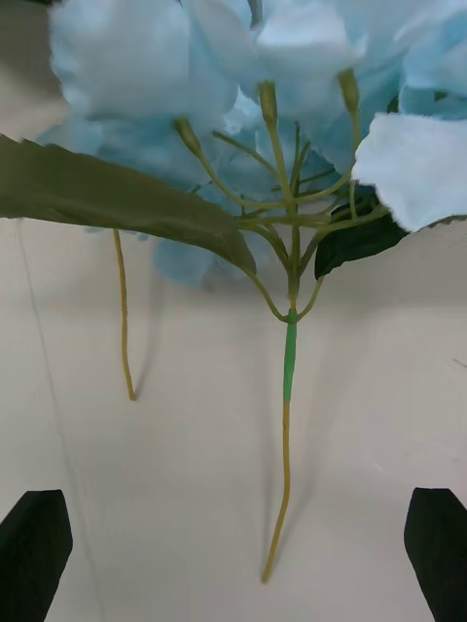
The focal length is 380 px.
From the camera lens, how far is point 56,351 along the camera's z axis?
0.24 m

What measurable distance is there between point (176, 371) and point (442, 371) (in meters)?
0.14

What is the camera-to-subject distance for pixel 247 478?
0.715 feet

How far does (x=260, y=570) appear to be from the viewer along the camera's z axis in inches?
8.95

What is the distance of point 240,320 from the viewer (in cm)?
20.1

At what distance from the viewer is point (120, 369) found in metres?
0.23

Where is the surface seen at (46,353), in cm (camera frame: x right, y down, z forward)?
(-11.9, 2.7, 24.8)

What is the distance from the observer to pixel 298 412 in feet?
0.66

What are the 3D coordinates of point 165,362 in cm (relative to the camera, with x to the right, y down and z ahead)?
(-3.6, 2.9, 22.0)

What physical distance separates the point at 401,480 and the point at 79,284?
0.21m

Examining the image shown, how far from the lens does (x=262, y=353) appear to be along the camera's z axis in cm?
20.0

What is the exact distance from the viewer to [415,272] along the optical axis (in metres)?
0.17

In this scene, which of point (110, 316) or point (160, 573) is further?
point (160, 573)

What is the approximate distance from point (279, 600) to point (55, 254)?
249 millimetres

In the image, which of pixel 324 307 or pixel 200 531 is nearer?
pixel 324 307

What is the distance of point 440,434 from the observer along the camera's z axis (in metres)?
0.18

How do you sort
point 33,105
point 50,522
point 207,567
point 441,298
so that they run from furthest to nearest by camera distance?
point 207,567 → point 33,105 → point 441,298 → point 50,522

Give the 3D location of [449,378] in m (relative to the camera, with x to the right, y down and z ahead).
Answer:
(0.101, 0.030, 0.174)

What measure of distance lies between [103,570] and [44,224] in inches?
9.56

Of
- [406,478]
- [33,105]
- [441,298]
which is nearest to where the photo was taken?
[441,298]

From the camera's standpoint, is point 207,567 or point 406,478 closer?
point 406,478

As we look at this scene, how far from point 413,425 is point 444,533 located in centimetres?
10.9

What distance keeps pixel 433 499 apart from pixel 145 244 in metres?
0.17
